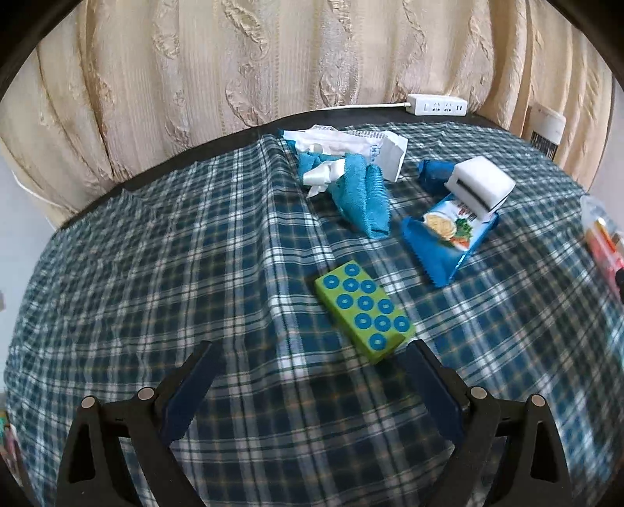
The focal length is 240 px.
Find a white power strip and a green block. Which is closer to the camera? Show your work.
White power strip: at (423, 104), depth ≈ 36.7 cm
Green block: at (375, 324), depth ≈ 12.1 cm
Compare the depths: 12.1 < 36.7
Answer: green block
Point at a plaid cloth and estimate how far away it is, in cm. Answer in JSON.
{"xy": [217, 250], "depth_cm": 18.9}
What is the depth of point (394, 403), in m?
0.107
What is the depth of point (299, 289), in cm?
14.9
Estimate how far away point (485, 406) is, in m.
0.056
